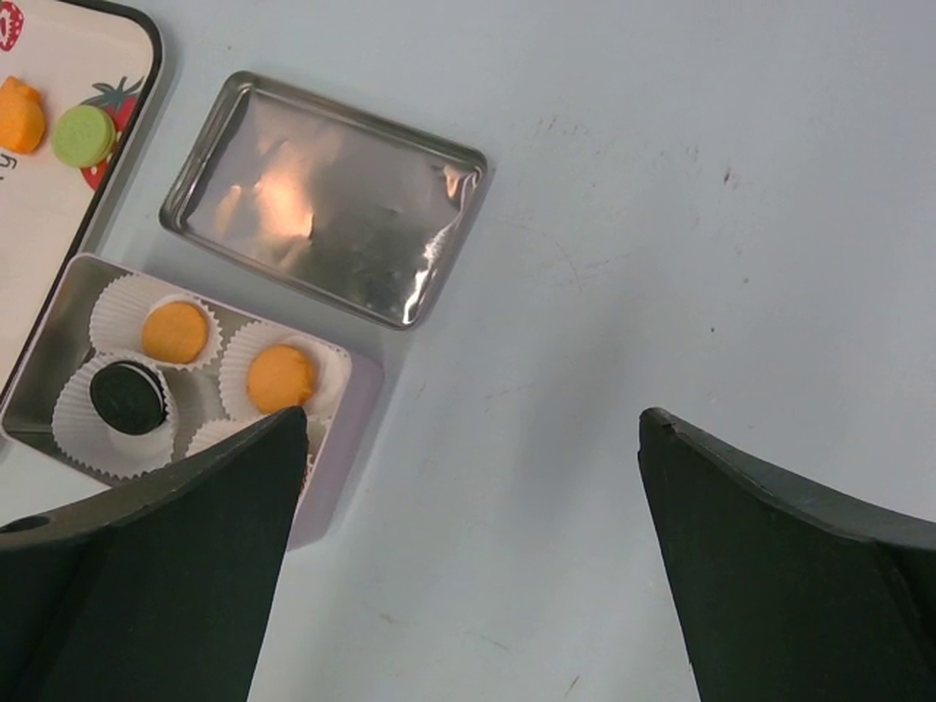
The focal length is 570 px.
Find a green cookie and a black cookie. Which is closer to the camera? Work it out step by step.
Green cookie: at (82, 138), depth ≈ 38.9 cm
Black cookie: at (127, 401), depth ≈ 33.5 cm
Comparison: 33.5 < 38.9
Closer: black cookie
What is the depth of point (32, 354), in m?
0.330
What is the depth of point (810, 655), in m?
0.073
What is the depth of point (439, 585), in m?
0.313
